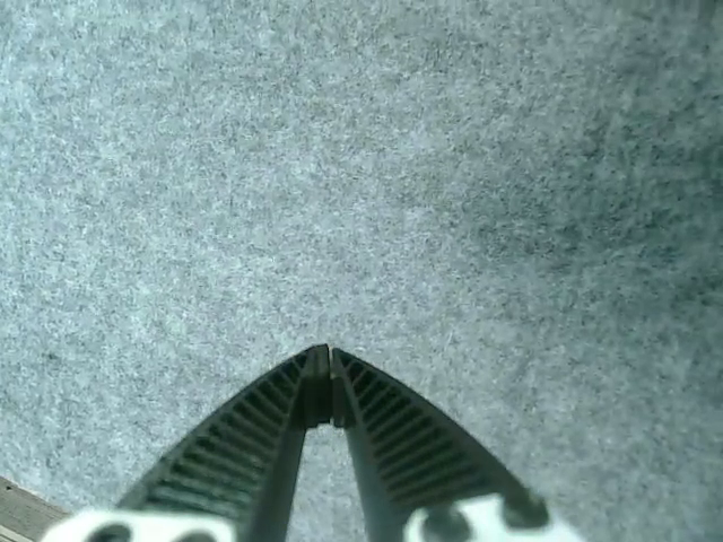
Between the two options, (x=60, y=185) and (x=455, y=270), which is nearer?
(x=455, y=270)

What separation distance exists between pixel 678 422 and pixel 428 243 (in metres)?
0.113

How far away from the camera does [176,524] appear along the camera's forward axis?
0.074 m

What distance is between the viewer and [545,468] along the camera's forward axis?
0.202 m

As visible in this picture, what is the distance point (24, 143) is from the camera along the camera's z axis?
0.810 feet

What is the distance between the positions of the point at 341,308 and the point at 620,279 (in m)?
0.108

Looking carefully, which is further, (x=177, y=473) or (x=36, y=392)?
(x=36, y=392)

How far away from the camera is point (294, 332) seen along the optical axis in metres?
0.224

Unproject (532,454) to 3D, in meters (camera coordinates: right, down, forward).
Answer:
(0.069, 0.072, 0.203)

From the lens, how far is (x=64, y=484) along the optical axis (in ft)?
0.858

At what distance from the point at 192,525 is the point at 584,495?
0.173 metres

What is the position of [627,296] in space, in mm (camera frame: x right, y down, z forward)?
(99, 9, 189)

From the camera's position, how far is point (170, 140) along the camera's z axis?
227 millimetres

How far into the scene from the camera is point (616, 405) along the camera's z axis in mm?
193

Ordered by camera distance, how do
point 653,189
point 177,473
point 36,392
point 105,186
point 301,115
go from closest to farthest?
point 177,473, point 653,189, point 301,115, point 105,186, point 36,392

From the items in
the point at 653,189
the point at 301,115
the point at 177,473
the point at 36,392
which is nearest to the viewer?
the point at 177,473

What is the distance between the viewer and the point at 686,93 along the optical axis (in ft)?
0.581

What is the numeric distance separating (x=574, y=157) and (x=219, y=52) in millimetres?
150

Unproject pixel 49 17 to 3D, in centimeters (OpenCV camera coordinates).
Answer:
(-14.4, -11.8, 23.6)

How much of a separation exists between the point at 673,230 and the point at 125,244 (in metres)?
0.228

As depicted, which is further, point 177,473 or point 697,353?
point 697,353

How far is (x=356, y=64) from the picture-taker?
20.4cm

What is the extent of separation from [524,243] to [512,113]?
49 mm
